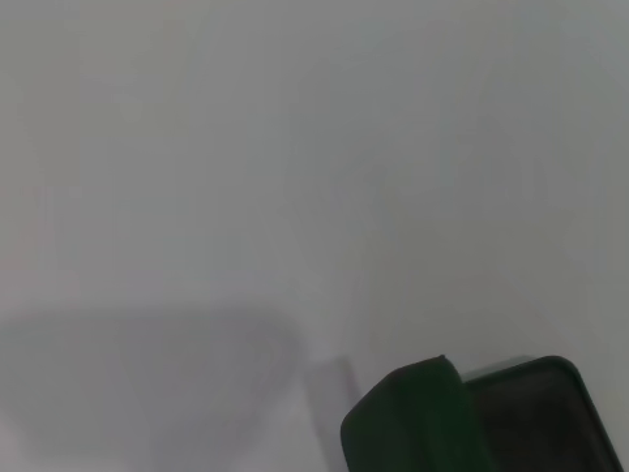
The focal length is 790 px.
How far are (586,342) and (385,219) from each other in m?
0.08

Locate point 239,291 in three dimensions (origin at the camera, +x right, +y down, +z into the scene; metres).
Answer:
(-0.027, 0.020, 0.287)

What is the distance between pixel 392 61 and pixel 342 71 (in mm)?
20

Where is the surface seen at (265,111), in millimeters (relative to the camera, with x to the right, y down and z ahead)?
(-19, -49, 312)

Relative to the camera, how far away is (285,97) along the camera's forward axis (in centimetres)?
31.4

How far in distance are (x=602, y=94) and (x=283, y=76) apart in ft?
0.41

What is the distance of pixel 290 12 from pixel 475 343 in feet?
0.51

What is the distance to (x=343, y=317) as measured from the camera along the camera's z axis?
0.929 ft

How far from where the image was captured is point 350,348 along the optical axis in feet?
0.92

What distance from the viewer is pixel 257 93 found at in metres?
0.32

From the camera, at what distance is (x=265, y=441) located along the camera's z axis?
26.8cm

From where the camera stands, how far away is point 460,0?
32.7 centimetres

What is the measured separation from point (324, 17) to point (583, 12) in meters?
0.10

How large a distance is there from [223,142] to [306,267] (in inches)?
2.36

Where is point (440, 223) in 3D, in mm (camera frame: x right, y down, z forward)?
(47, -5, 295)

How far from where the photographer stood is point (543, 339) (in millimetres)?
278

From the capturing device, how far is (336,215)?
0.30 meters

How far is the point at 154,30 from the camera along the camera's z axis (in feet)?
1.07
